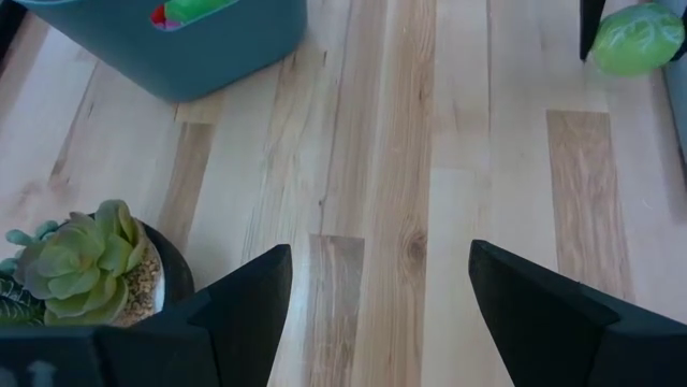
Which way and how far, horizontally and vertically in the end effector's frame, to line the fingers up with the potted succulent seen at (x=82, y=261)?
It's 14.6 centimeters left and 3.6 centimeters down.
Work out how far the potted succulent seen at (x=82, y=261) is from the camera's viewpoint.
About 17.6 centimeters from the camera.
